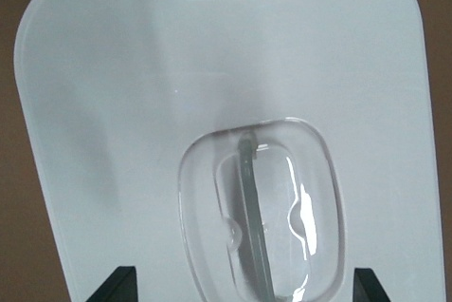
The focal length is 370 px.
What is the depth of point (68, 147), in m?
0.20
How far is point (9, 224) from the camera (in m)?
0.34
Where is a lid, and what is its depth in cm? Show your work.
Pixel: (232, 143)
Endpoints: (40, 180), (433, 143)
Span in the image = √((433 − 40)² + (180 − 143)²) = 395 px
True span ≈ 23.8 cm
Distance from the camera = focal length × true span ÷ span in the image = 370 × 23.8 ÷ 395 = 22.3 cm
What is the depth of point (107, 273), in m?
0.22
